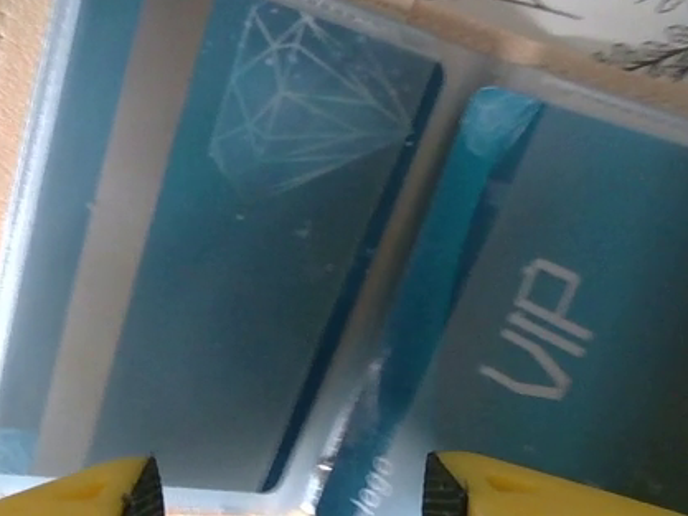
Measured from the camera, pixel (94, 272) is 0.09 m away.
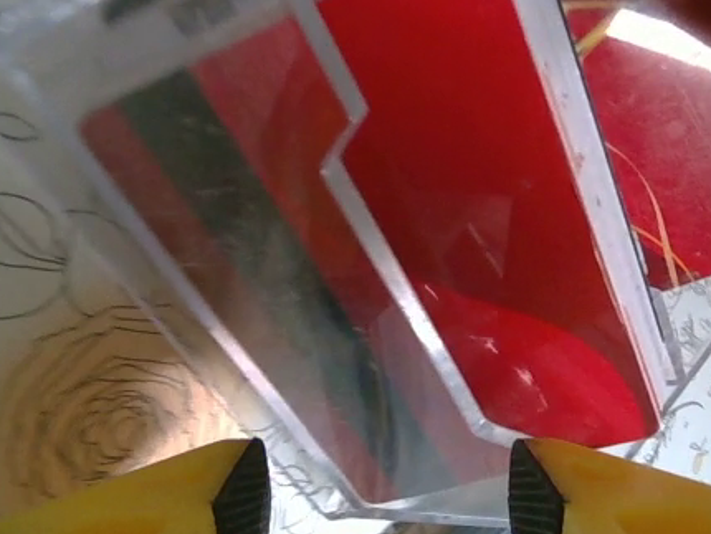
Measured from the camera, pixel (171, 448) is 0.11 m away.
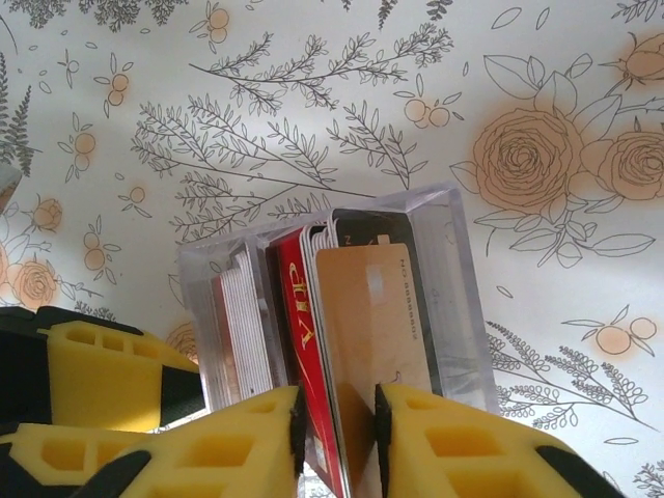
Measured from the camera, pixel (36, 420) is 0.14 m away.
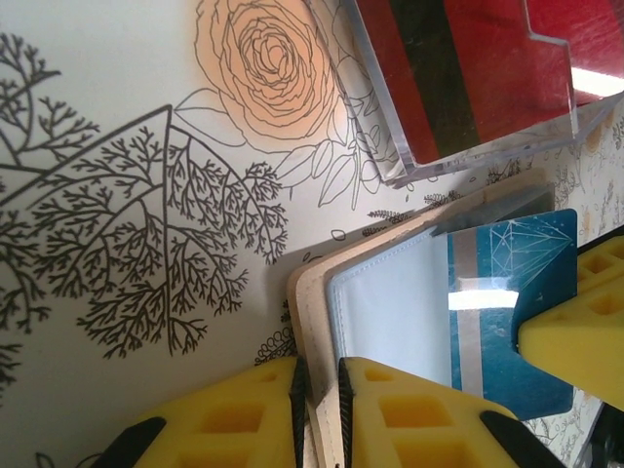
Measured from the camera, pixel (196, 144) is 0.07 m away.
